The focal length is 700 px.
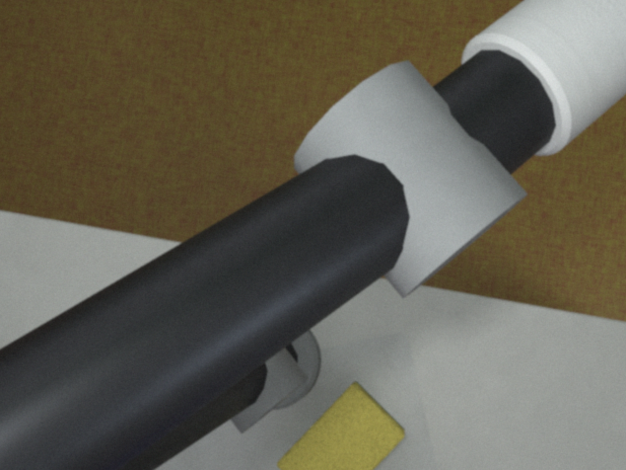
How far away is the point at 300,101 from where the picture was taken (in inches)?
66.13

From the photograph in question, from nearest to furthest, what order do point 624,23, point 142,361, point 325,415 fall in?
1. point 142,361
2. point 624,23
3. point 325,415

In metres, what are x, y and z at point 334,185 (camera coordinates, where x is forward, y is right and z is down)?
(0.287, 0.009, -0.020)

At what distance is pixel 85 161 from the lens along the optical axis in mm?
1730

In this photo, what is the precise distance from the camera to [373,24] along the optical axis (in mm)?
1680

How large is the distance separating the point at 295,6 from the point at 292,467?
127.1 cm

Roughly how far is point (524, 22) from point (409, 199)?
0.110 metres

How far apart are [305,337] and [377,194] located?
456mm

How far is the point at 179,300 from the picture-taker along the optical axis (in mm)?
248

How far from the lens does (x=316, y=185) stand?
28.7cm

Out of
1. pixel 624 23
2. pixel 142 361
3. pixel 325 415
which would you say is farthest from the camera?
pixel 325 415

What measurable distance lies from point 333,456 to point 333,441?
1.4 cm

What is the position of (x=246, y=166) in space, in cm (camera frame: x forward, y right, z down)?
(167.7, -15.6, -16.2)

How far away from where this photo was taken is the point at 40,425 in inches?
8.65

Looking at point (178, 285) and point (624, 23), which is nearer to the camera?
point (178, 285)

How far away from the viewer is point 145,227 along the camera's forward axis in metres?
1.690

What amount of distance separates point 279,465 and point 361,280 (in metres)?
0.478

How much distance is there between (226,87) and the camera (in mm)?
1707

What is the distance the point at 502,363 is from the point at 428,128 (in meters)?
0.493

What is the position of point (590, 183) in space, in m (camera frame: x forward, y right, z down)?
(1.570, 0.626, -0.117)

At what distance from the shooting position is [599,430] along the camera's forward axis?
712 mm

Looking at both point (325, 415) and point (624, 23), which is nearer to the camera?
point (624, 23)

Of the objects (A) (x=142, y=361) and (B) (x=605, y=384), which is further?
(B) (x=605, y=384)
